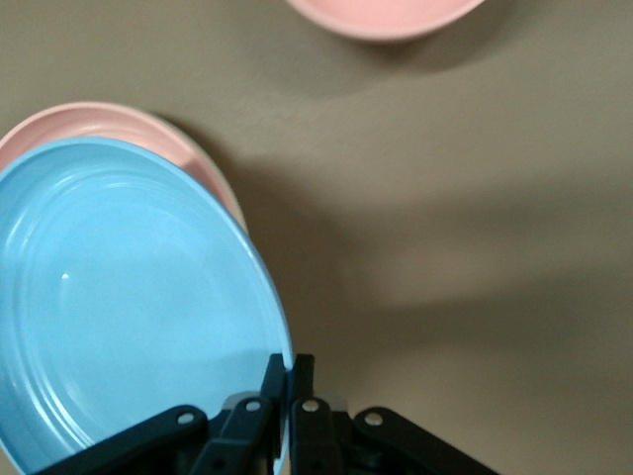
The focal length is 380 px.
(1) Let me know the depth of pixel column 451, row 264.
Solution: 9.4 in.
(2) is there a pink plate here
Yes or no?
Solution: Yes.
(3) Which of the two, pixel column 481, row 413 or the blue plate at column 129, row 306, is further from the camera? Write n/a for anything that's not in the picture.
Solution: Pixel column 481, row 413.
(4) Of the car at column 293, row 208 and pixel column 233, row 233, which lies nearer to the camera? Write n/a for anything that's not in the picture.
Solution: n/a
